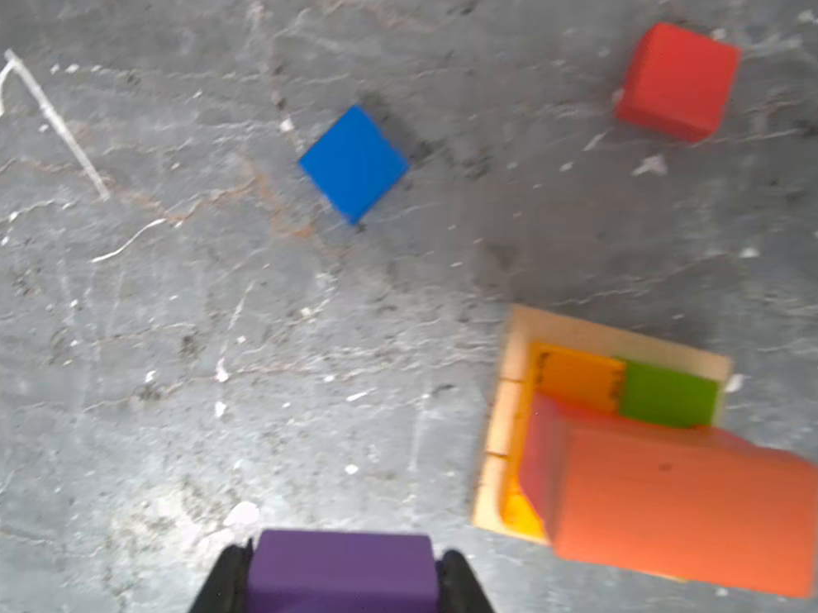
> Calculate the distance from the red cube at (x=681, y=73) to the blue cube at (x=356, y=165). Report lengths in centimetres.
11.7 centimetres
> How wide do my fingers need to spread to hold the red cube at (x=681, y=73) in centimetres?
3.4 centimetres
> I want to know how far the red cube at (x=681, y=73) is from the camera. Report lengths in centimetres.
19.2 centimetres
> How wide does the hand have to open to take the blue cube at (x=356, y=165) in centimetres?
2.9 centimetres
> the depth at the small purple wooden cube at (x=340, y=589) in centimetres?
8.5 centimetres
